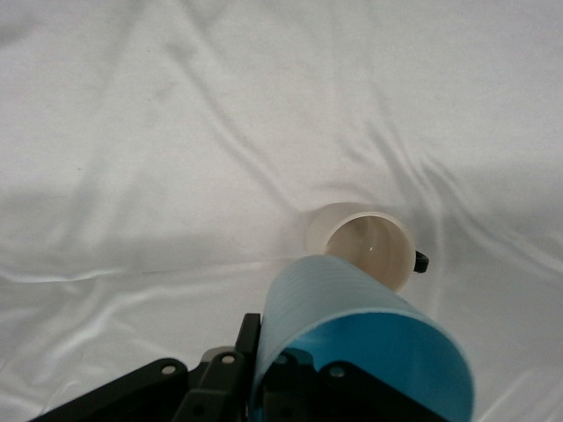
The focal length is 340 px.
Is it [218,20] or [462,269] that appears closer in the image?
[218,20]

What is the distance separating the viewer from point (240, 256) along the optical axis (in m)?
0.392

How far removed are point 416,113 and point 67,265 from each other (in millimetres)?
423

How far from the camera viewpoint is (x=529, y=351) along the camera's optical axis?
0.459 meters

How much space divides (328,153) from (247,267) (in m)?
0.160

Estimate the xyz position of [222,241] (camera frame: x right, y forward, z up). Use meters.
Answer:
(-0.070, 0.386, -0.030)

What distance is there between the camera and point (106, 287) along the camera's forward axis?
379mm

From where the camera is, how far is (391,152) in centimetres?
39.0

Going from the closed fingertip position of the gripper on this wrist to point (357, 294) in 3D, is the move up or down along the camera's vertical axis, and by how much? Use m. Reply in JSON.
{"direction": "up", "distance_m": 0.029}

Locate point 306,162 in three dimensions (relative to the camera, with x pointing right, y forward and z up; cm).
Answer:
(2.5, 38.1, 5.9)

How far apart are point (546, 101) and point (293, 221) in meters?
0.331

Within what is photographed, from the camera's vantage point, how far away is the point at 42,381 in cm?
39.0

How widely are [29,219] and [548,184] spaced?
601 mm

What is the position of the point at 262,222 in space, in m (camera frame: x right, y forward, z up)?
(-0.025, 0.387, -0.009)

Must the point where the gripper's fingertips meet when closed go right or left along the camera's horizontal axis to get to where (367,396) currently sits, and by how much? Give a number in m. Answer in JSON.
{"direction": "right", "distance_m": 0.034}

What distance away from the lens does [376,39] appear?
365 mm

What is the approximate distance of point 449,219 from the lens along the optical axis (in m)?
0.412

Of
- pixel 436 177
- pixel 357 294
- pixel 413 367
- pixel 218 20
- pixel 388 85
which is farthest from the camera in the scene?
pixel 436 177

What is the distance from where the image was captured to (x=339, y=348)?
19.6 cm

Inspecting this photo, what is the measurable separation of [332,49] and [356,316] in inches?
11.25

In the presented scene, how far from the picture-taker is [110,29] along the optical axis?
334 mm

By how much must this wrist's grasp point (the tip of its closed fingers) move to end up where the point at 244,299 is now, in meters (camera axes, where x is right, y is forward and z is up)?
(-0.037, 0.237, -0.037)

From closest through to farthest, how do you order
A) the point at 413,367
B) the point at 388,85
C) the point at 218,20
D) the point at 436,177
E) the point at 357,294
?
the point at 357,294
the point at 413,367
the point at 218,20
the point at 388,85
the point at 436,177

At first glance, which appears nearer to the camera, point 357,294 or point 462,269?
point 357,294

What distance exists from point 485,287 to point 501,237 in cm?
6.6

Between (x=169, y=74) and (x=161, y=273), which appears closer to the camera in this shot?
(x=169, y=74)

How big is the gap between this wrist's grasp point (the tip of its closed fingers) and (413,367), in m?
0.075
